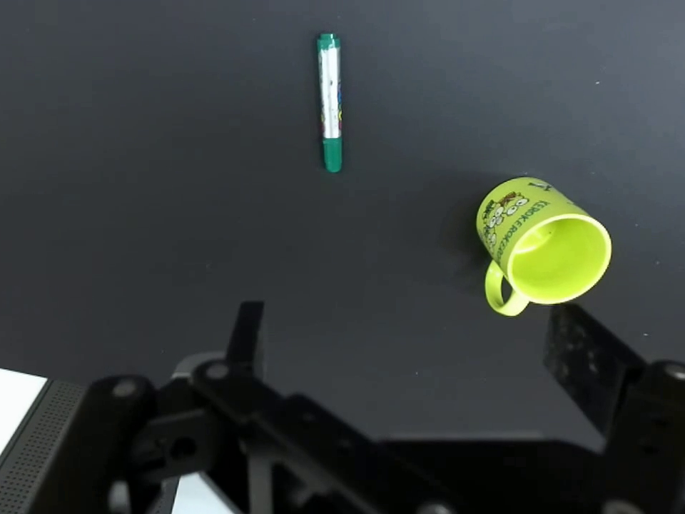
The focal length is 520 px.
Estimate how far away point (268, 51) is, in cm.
45.0
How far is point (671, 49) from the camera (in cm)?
45.5
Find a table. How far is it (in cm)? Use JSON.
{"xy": [102, 215], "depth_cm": 51.9}
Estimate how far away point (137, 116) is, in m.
0.474
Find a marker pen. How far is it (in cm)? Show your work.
Position in the image: (330, 103)
Endpoints: (328, 33), (332, 172)
Apparent span = sqrt((332 - 328)**2 + (172 - 33)**2) = 139 px
Real span ~ 11.9 cm
Depth = focal length * real span / apparent span = 520 * 11.9 / 139 = 44.5 cm
